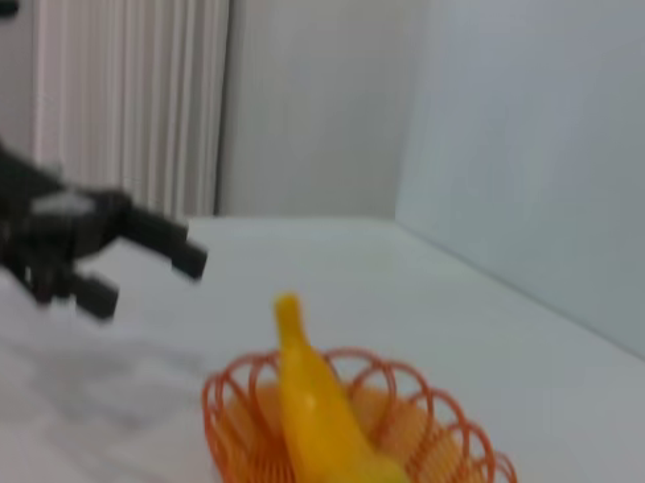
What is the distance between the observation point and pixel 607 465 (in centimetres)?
44.4

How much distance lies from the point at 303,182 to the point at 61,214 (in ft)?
3.405

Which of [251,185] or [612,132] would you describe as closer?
[612,132]

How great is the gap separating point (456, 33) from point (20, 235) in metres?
0.556

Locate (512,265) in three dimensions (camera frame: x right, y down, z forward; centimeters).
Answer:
(17.5, 2.3, 74.0)

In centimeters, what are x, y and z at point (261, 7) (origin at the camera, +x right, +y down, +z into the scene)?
(-12.5, -47.7, 163.1)

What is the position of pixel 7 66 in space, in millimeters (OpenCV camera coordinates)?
(-762, -424, 1948)

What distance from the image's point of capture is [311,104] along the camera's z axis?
1.385 metres

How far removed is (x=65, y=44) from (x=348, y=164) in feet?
2.679

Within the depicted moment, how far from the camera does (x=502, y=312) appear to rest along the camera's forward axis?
66.9cm

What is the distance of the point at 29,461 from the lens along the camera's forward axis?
1.253 feet

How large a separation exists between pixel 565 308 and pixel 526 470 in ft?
0.911

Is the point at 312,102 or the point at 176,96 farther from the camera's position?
the point at 176,96

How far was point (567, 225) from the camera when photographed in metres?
0.676

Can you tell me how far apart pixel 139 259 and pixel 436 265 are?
0.932ft

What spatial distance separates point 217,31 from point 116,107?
0.291 meters

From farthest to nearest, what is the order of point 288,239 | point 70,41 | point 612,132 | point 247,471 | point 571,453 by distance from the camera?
point 70,41, point 288,239, point 612,132, point 571,453, point 247,471

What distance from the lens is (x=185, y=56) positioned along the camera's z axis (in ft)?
6.078

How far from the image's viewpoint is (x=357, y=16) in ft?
3.956

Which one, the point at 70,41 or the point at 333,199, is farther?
the point at 70,41

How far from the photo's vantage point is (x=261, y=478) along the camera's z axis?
1.194ft

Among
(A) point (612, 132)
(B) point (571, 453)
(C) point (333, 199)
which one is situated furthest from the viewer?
(C) point (333, 199)

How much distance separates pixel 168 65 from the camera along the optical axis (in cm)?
184.5
